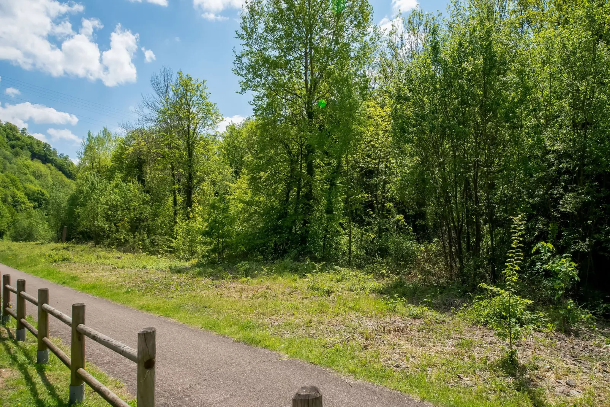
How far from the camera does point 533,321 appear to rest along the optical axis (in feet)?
19.3

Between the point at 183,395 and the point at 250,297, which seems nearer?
the point at 183,395

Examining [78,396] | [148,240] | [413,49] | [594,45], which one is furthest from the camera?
[148,240]

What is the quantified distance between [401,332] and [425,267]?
6474 mm

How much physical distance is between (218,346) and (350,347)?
265 cm

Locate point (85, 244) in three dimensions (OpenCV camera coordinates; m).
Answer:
(-20.28, 3.81, 29.58)

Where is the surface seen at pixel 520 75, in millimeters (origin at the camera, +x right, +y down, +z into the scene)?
(6759, -4013, 10016)

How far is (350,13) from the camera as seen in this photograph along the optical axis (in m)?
18.4

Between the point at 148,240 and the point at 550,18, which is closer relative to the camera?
the point at 550,18

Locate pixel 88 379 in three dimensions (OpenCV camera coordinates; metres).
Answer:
(-2.69, 2.17, 3.97)

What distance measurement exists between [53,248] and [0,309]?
74.2ft

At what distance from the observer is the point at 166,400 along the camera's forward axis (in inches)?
174

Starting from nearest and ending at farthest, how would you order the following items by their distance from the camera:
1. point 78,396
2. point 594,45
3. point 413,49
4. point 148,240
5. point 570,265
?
point 78,396 → point 570,265 → point 594,45 → point 413,49 → point 148,240

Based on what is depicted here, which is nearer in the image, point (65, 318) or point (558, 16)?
point (65, 318)

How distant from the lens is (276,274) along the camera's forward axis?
561 inches

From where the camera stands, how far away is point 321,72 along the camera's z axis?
1906 centimetres

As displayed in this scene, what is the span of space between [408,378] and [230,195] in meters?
17.6

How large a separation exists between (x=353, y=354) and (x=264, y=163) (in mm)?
14186

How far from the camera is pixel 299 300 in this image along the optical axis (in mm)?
10031

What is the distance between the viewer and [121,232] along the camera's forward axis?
28734 millimetres

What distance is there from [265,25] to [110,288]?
15988 mm

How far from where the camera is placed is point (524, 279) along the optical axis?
9.78 meters

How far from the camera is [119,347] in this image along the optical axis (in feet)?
11.5
